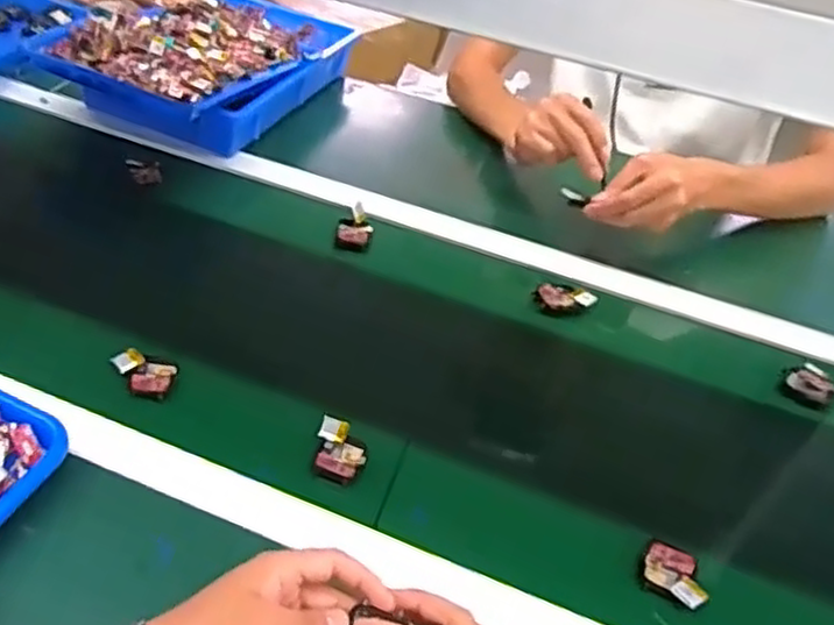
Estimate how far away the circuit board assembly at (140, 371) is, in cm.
67.6
